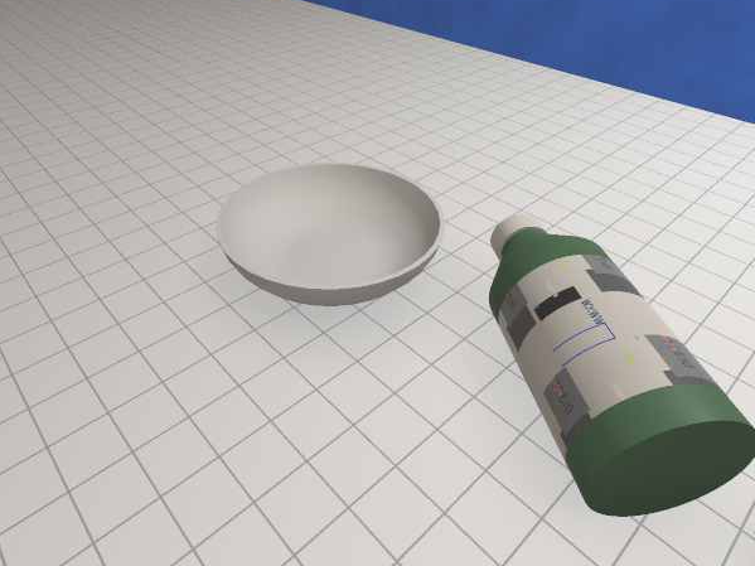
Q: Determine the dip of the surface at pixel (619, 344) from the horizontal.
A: About 17°.
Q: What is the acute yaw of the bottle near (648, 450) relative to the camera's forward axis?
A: About 11°.
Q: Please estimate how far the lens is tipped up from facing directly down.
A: About 50°.
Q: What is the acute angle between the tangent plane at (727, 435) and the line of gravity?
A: About 0°.
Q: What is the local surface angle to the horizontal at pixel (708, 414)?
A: About 5°.
